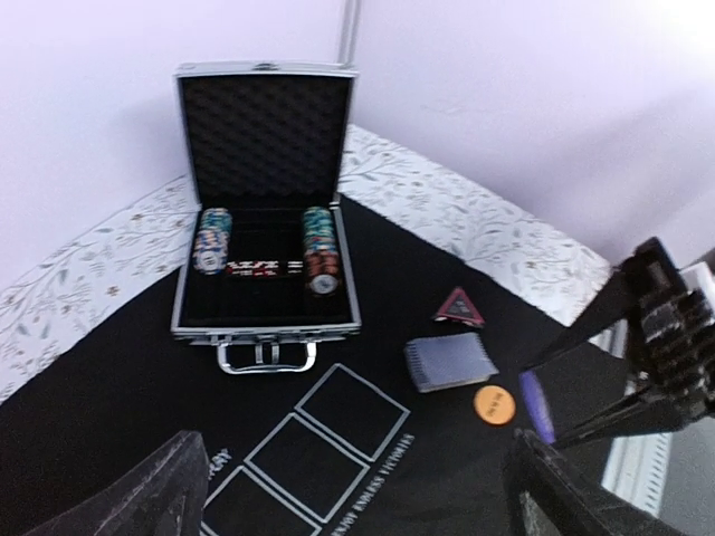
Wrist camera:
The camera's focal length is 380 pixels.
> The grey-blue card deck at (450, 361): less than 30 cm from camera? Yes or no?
No
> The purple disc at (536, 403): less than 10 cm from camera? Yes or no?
No
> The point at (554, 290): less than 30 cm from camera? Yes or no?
No
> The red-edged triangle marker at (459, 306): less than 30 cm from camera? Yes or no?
No
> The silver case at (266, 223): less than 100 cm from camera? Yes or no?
Yes
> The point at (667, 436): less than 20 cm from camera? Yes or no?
No
